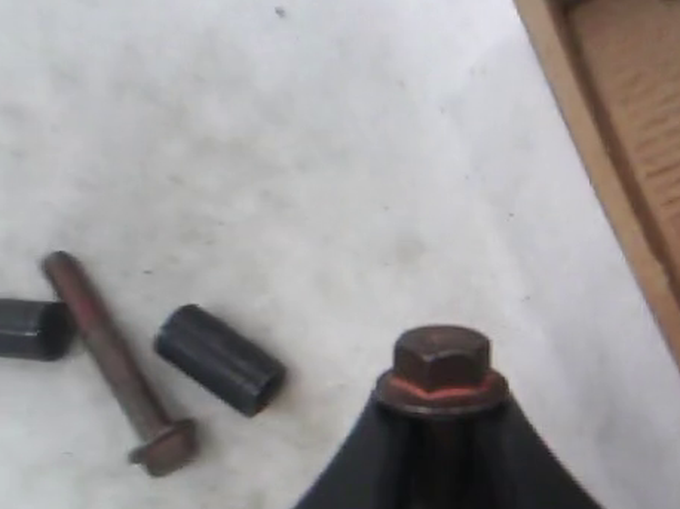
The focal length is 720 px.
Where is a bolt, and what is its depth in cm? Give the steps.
Location: (168, 441)
Edge pixels: (81, 265), (175, 470)
Apparent span = √((175 − 81)² + (470 − 265)²) = 226 px
Actual span ≈ 7.0 cm
Distance from the camera = focal length × actual span / apparent span = 720 × 7.0 / 226 = 22.3 cm
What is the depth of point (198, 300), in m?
0.219
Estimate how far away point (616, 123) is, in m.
0.195
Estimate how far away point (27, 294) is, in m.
0.229
